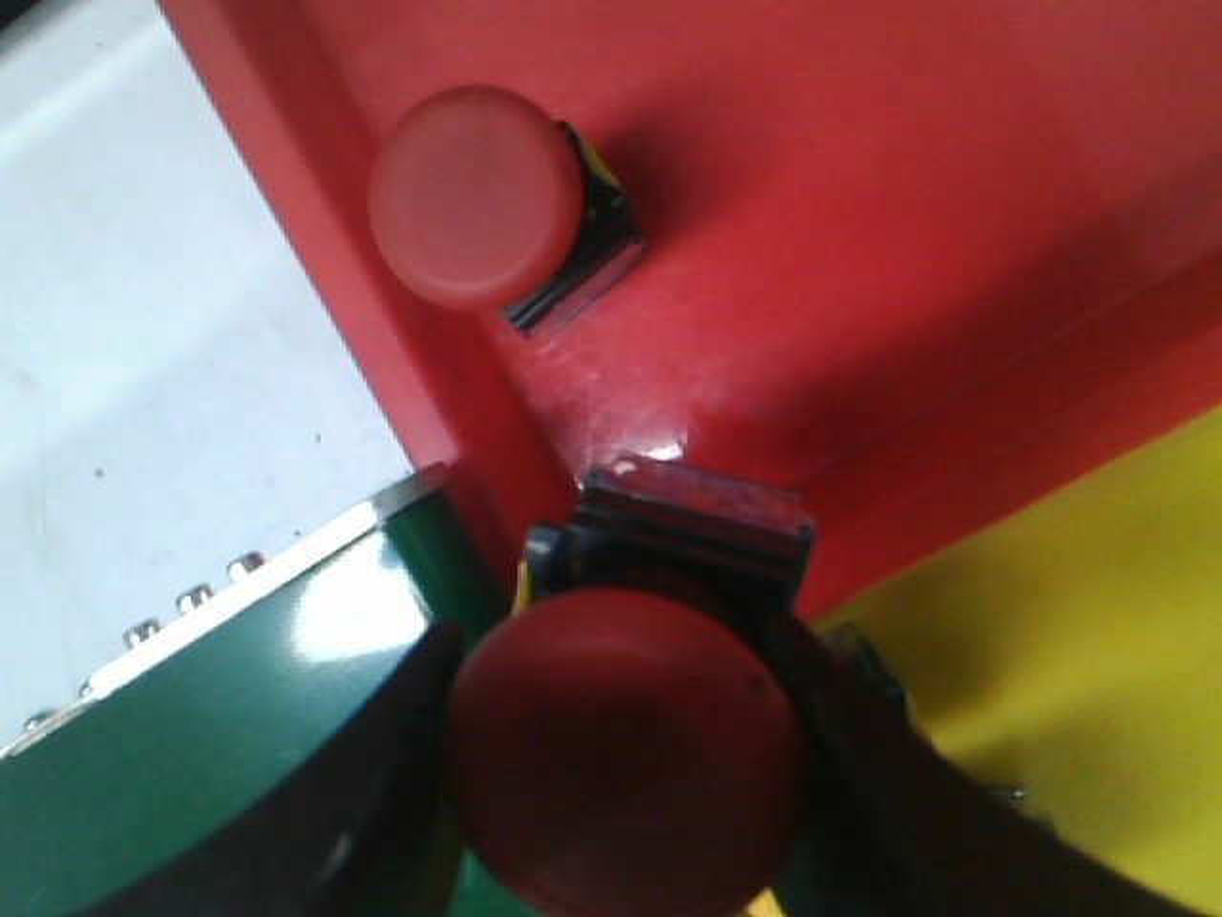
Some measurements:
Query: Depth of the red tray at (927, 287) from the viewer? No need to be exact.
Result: 22 centimeters
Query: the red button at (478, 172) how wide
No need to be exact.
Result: 4 centimeters
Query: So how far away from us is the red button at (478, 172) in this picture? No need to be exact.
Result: 17 centimeters
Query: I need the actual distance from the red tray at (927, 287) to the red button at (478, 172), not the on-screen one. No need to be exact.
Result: 11 centimeters
